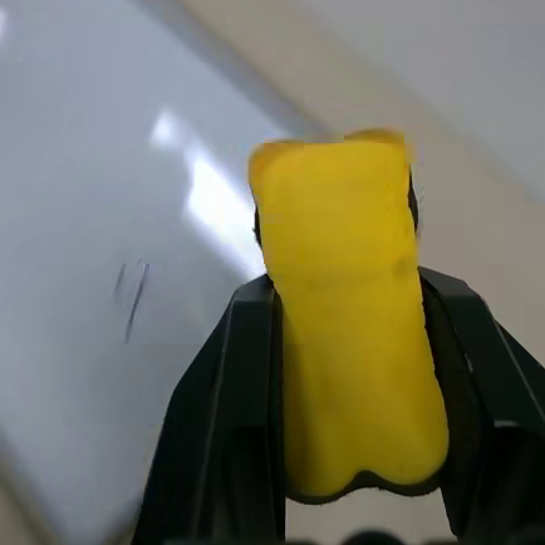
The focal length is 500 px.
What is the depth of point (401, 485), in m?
0.070
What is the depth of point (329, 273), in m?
0.079
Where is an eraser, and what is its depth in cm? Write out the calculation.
Location: (348, 320)
Endpoints: (329, 144), (370, 473)
Apparent size = sqrt((370 - 329)^2 + (473 - 144)^2) = 332 px
Real size ≈ 5.4 cm
Depth = focal length * real size / apparent size = 500 * 5.4 / 332 = 8.1 cm
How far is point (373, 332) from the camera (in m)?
0.075
